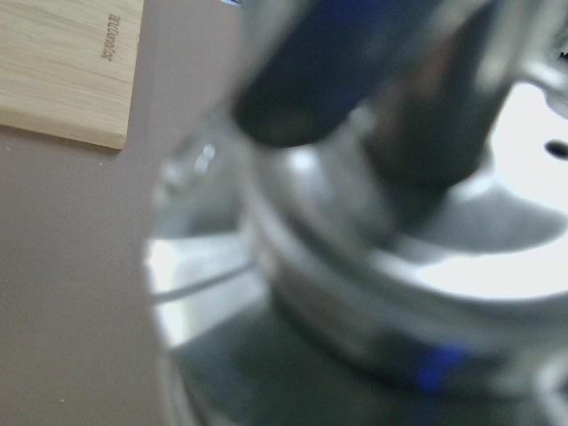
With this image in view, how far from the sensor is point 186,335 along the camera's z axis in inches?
7.43

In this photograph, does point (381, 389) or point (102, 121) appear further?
point (102, 121)

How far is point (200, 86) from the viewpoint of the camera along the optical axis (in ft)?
1.37

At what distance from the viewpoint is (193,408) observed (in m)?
0.17

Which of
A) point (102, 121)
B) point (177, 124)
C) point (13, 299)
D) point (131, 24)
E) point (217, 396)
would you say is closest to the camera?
point (217, 396)

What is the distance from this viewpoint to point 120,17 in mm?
397

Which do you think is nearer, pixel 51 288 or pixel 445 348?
pixel 445 348

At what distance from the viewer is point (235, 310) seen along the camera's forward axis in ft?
0.63

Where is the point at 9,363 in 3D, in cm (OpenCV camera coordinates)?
(-14.7, 8.1, 21.7)

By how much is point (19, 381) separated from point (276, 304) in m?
0.14

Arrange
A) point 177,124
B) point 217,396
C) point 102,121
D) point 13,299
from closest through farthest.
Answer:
point 217,396
point 13,299
point 102,121
point 177,124

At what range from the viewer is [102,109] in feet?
1.06

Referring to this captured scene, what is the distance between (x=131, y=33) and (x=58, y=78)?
10.2 cm

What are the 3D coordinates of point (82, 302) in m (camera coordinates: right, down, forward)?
(-0.125, 0.056, 0.252)

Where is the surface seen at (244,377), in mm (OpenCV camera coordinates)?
(-17, 69, 169)

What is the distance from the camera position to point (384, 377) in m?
0.17

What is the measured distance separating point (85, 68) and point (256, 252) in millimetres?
241

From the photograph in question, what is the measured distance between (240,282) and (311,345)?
0.05 m

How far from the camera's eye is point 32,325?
232mm

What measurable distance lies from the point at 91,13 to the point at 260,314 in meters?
0.34

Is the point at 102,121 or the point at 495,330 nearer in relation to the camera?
the point at 495,330

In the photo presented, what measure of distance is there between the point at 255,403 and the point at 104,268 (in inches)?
6.16

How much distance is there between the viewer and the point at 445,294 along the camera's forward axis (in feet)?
0.66
